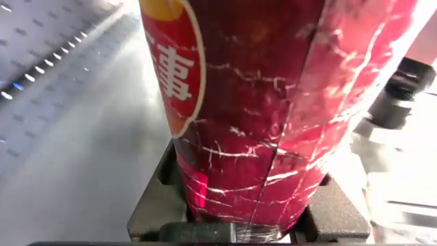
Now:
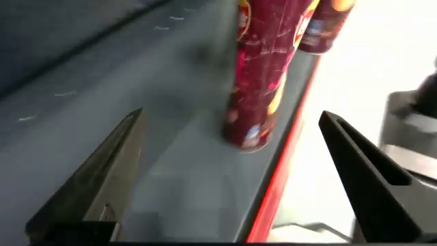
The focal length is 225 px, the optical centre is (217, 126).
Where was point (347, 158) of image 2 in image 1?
on the gripper
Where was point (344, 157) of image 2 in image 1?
on the gripper
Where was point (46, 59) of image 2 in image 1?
out of view
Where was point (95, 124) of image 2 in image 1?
out of view
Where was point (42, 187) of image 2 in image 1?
out of view
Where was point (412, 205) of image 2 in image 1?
on the gripper
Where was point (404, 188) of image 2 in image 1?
on the gripper
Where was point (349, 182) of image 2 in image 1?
on the gripper
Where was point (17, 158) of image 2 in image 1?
out of view
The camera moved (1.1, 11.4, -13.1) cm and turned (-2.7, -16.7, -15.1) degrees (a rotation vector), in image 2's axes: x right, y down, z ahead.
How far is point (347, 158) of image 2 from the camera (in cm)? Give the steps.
In image 1: it moves with the camera, so can't triangulate
Depth ≈ 10.2 cm
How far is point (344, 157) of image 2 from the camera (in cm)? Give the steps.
In image 1: it moves with the camera, so can't triangulate
Depth ≈ 10.3 cm
